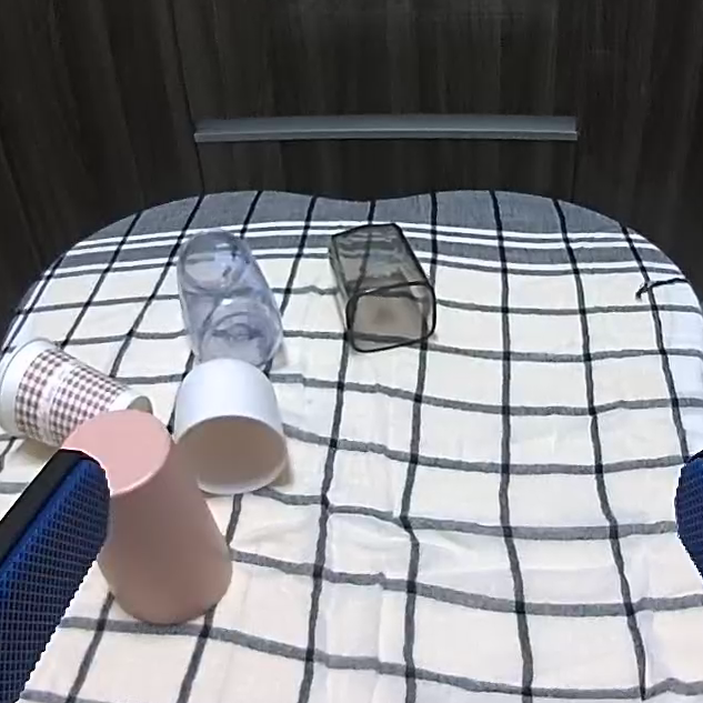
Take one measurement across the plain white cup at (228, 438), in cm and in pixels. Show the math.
Real size ≈ 8.3 cm
Edges: (214, 359), (239, 492)
Size in pixels = √((239 - 214)² + (492 - 359)²) = 135 px
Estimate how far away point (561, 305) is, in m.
0.536
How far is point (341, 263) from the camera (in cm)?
51.0
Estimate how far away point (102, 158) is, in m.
1.074
